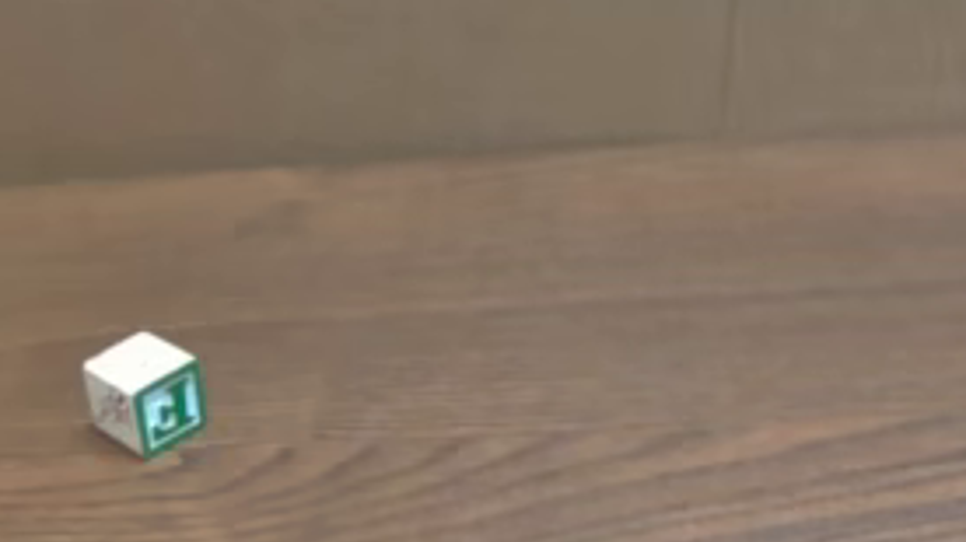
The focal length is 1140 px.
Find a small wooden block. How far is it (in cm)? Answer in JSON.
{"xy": [141, 379], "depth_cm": 39.0}
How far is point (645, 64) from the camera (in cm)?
59.1
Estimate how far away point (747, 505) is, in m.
0.356
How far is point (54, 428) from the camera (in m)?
0.421
